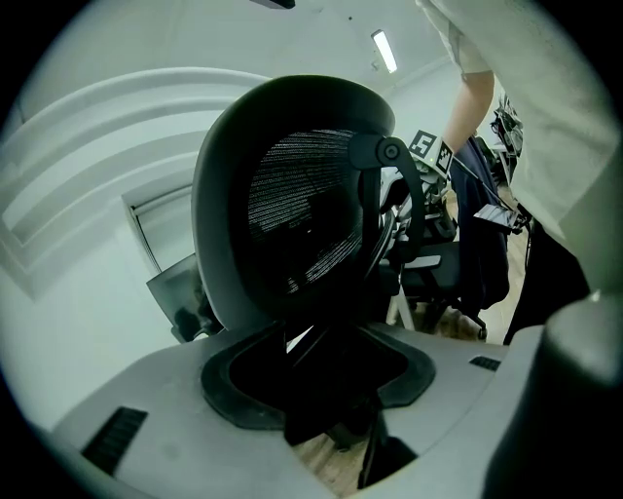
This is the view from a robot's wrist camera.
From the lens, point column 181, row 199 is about 84.5 cm away.
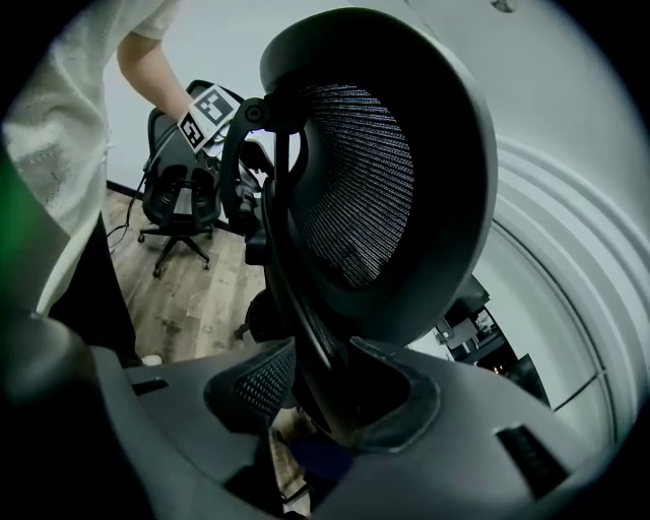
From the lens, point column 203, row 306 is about 85.6 cm away.
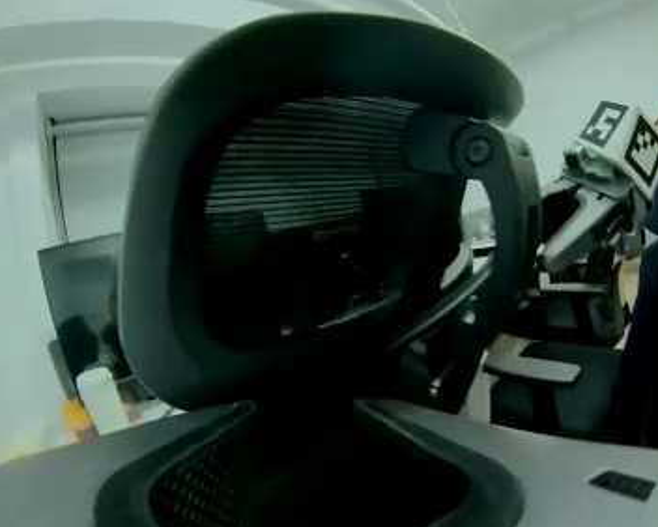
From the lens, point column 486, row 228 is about 218.3 cm away.
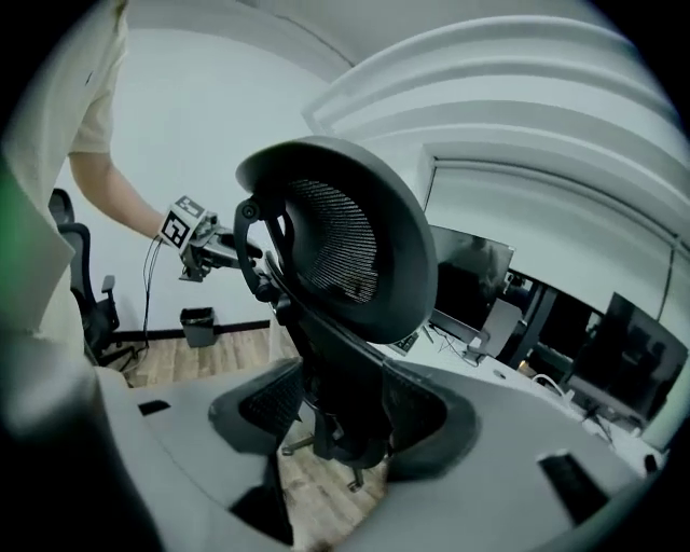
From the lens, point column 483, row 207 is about 78.0 cm away.
